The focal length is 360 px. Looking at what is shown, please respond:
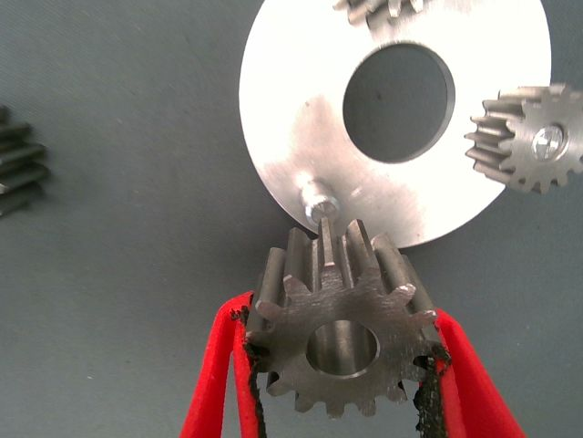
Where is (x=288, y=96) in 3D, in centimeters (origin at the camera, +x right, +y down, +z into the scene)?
(-0.4, -5.5, 15.3)

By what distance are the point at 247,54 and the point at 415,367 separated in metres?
0.132

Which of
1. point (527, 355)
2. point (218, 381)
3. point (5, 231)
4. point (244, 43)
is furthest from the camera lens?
point (527, 355)

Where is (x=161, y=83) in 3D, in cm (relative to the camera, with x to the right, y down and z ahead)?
(-5.9, -6.0, 15.3)

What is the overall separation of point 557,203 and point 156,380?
25.1 cm

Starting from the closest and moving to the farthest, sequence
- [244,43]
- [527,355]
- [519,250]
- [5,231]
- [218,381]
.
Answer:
[218,381] → [244,43] → [5,231] → [519,250] → [527,355]

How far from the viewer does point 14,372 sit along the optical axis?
0.200m

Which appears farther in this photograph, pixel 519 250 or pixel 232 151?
pixel 519 250

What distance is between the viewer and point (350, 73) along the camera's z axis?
0.501 ft

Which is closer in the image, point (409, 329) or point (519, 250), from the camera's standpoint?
point (409, 329)

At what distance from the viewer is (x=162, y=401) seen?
0.716ft

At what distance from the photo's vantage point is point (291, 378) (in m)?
0.080

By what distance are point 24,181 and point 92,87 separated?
0.162ft

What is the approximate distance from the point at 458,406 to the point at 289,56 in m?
0.136

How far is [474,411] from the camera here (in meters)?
0.067

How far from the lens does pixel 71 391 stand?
8.22 inches

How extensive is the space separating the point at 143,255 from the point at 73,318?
5.6cm

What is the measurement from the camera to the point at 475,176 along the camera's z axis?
6.88 inches

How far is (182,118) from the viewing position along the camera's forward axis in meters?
0.158

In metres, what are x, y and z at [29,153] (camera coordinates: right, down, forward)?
(-0.116, -0.030, 0.153)

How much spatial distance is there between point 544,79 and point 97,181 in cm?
21.1

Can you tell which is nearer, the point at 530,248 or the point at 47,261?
the point at 47,261

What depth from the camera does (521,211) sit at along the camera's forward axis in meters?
0.192
